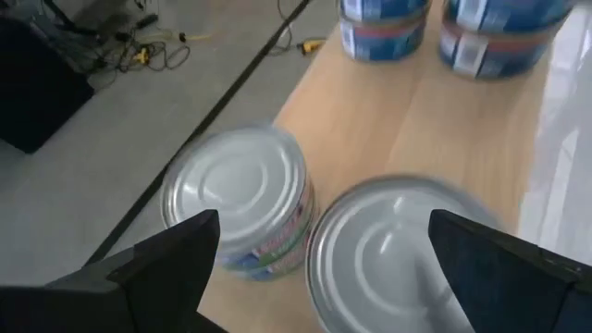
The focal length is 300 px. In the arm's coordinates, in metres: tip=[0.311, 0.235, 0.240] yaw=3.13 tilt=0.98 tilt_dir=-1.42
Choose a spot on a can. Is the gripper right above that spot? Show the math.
Can: pixel (237, 175)
Going straight down, the gripper lands at: (338, 252)
Gap right in the picture ≈ -0.053 m
Gap up in the picture ≈ 0.046 m
Picture right, in the arm's axes = (cos(yaw), sin(yaw)) = (cos(3.13), sin(3.13)) = (-1.000, 0.012)
Picture up, in the arm's axes = (-sin(yaw), cos(yaw)) = (-0.012, -1.000)
Move = gap right × picture right + gap up × picture up = -0.053 × (-1.000, 0.012) + 0.046 × (-0.012, -1.000) = (0.052, -0.047) m
New position = tip + move = (0.311, 0.235) + (0.052, -0.047) = (0.363, 0.188) m
Length of the move = √(0.052² + (-0.047)²) = 0.070 m
Lined up (within 0.02 m)? 0.070 ≥ 0.02, so no
